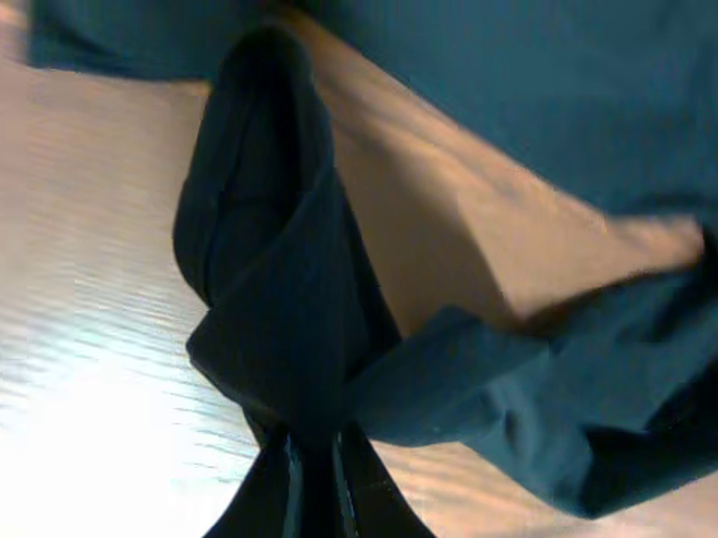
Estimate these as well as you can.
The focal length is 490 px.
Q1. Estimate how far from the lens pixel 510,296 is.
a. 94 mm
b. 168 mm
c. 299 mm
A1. c

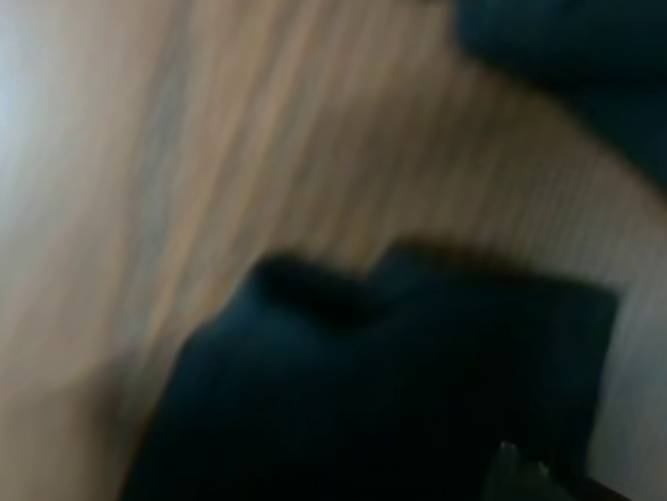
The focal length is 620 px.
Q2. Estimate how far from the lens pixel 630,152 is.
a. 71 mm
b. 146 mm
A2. b

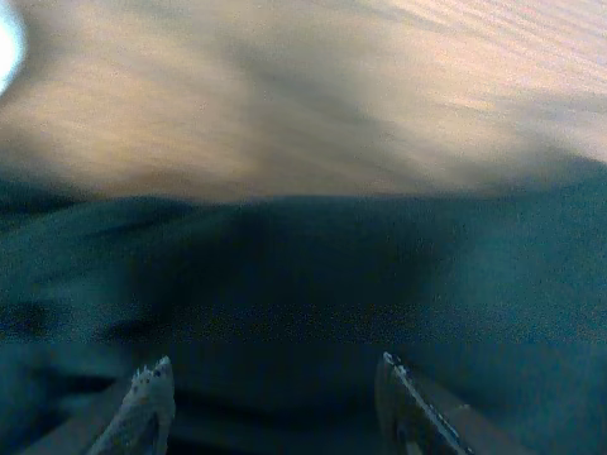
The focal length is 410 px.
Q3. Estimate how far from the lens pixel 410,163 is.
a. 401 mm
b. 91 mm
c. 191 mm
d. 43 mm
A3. c

